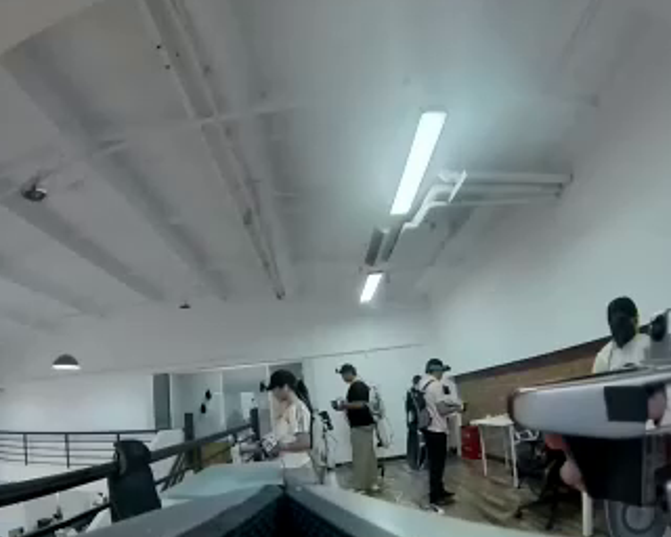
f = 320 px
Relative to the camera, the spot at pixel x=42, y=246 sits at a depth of 3.45 m.
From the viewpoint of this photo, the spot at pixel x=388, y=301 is 6.54 m away.
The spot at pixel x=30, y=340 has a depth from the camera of 5.39 m.
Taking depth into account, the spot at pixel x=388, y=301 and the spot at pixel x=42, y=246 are 6.17 m apart.
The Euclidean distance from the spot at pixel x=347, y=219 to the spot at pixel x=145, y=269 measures 3.50 m.
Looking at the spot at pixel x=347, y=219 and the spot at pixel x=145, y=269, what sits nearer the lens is the spot at pixel x=347, y=219.
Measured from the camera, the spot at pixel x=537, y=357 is 3.47 m away.
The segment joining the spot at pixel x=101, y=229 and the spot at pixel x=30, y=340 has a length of 4.96 m.
